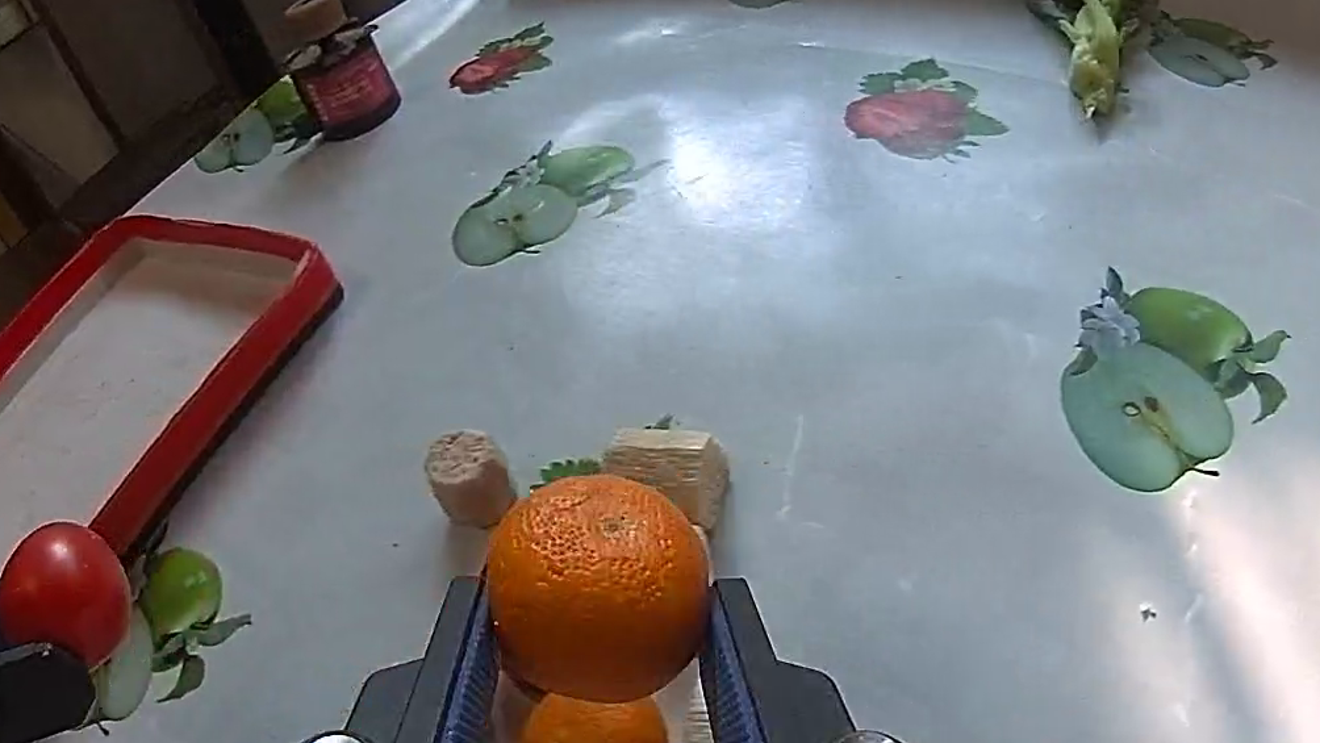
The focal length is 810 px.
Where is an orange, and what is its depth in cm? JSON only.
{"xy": [597, 576], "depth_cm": 11.2}
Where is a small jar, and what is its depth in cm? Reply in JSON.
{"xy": [342, 78], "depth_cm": 44.9}
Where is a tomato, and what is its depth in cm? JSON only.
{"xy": [63, 588], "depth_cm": 13.3}
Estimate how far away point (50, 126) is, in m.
1.713
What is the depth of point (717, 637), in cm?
10.8
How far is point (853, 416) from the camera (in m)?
0.239
